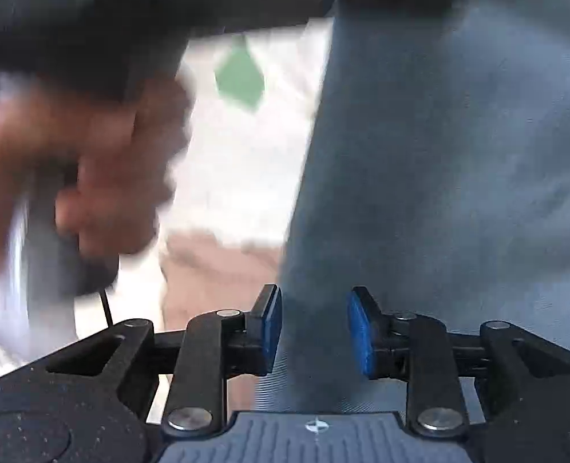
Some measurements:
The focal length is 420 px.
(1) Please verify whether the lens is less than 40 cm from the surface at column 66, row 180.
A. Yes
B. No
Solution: A
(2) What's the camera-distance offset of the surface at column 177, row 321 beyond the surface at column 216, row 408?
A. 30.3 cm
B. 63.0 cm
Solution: A
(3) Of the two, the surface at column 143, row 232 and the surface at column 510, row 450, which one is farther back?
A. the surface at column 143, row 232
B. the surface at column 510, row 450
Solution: A
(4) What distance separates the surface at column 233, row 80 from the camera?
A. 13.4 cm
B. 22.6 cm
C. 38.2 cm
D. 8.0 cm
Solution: C
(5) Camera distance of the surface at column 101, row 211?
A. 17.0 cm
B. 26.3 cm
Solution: A
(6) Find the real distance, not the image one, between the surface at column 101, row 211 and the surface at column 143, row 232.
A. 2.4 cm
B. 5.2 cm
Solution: A
